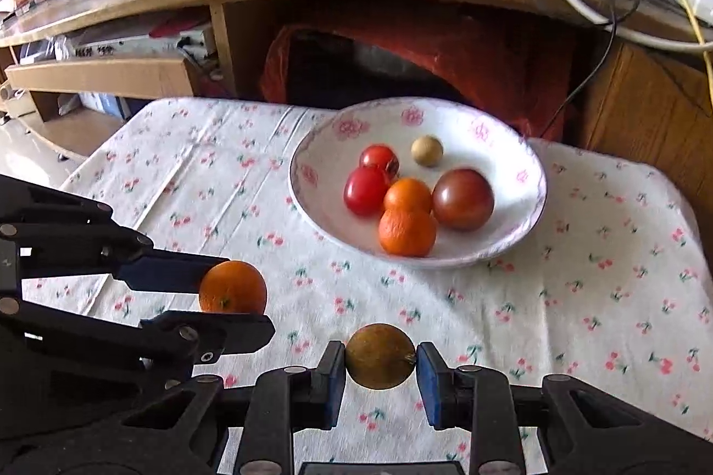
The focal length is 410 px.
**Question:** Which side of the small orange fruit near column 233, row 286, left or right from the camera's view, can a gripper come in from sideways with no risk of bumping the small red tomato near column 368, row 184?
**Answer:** left

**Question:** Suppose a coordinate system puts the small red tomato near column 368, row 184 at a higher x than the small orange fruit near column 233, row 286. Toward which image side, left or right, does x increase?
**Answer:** right

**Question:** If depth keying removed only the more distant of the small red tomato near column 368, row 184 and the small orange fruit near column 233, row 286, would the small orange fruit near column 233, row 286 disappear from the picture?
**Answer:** no

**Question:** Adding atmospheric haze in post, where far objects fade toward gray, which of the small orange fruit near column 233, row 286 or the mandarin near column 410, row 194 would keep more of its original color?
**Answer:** the small orange fruit

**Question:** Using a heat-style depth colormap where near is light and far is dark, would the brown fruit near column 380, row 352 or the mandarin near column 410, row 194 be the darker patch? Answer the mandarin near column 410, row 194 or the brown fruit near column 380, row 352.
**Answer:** the mandarin

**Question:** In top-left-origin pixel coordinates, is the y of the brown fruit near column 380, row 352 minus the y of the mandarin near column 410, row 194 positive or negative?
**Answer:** positive

